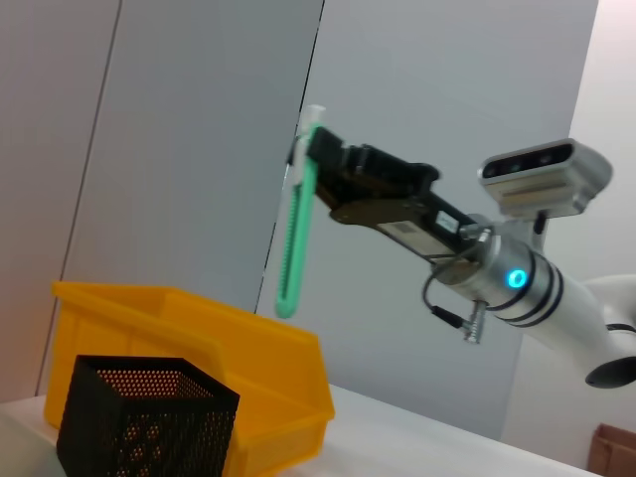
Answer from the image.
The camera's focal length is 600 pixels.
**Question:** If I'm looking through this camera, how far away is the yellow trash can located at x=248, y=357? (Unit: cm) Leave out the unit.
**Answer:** 55.4

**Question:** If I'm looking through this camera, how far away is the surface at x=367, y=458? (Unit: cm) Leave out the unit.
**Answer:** 60.2

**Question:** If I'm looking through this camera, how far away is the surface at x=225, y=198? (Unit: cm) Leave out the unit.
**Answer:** 79.6

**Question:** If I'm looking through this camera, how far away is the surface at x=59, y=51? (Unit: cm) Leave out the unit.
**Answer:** 51.9

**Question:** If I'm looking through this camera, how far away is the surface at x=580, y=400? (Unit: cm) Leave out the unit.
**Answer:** 239.8

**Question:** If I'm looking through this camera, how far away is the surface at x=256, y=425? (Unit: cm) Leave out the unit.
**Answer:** 53.5

